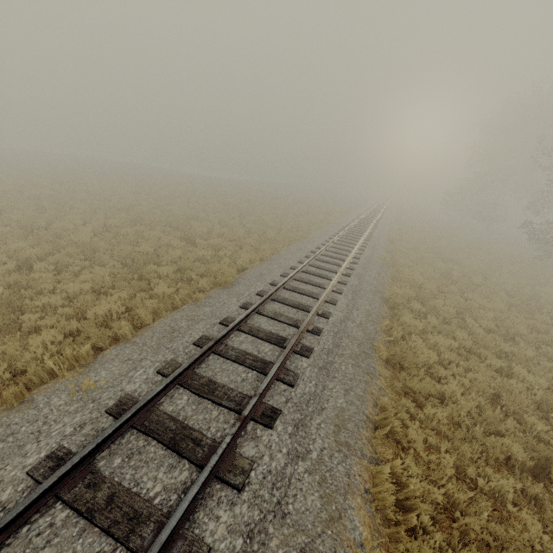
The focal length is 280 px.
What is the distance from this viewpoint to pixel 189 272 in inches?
429

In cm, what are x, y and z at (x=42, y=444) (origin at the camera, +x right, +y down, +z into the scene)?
(-330, 238, 391)

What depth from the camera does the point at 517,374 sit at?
7.80 metres

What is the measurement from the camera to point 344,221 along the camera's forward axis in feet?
89.8

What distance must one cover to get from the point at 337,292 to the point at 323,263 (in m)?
3.40

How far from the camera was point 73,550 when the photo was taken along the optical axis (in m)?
2.95

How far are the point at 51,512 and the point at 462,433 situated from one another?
6851mm

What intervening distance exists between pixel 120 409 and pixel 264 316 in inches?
167

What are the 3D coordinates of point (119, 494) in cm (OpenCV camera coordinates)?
(-195, 271, 343)

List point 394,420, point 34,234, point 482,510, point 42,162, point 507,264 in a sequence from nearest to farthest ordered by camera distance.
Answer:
1. point 482,510
2. point 394,420
3. point 34,234
4. point 507,264
5. point 42,162

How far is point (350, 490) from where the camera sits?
4.15 metres

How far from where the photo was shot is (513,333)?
10414 millimetres

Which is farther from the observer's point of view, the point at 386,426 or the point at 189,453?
the point at 386,426

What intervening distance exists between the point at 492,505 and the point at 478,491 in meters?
0.25

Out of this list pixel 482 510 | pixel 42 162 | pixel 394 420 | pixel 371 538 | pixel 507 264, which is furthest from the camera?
pixel 42 162

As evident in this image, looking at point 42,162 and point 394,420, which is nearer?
point 394,420

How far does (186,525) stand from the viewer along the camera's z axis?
10.8ft

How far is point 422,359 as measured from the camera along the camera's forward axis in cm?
770
